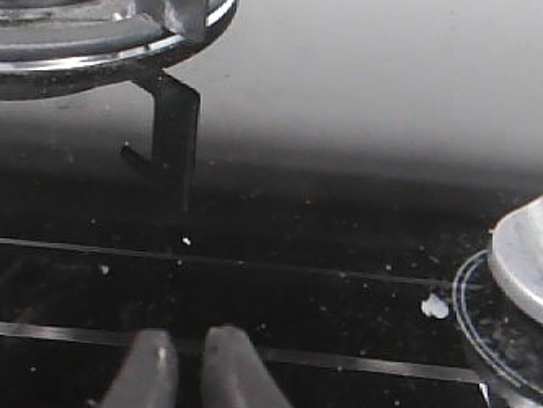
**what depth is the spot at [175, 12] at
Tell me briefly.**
Looks like 259 mm.

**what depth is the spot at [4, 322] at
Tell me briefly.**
Looks like 170 mm.

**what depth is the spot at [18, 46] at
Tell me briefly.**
Looks like 245 mm.

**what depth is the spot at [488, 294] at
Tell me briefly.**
Looks like 193 mm.

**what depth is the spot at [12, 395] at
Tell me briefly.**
Looks like 154 mm.

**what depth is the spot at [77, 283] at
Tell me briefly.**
Looks like 182 mm.

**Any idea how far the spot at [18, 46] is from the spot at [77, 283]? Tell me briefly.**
The distance is about 99 mm.

